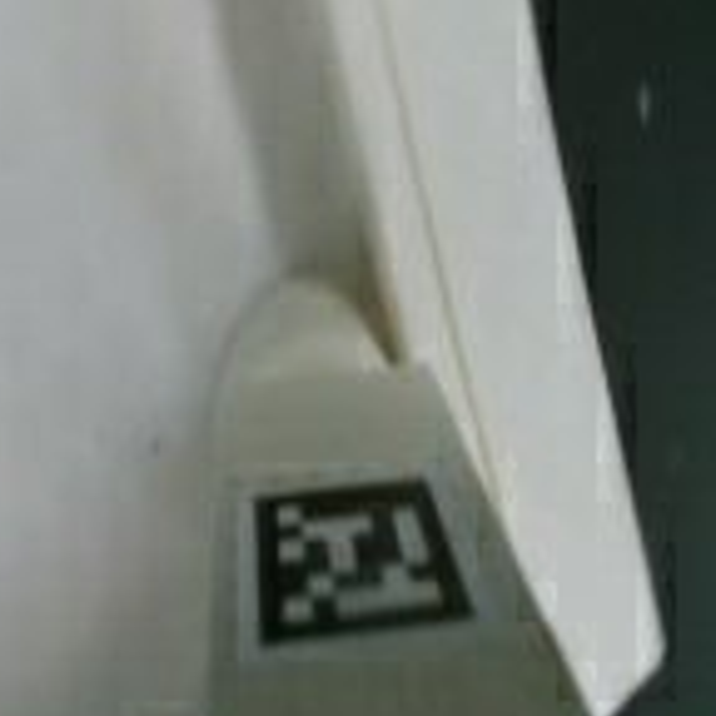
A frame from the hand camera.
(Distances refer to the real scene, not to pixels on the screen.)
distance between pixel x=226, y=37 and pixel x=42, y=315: 4.2 centimeters
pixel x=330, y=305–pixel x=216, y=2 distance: 3.5 centimeters
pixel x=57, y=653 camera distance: 14.3 centimeters
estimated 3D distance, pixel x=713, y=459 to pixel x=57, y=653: 13.5 centimeters
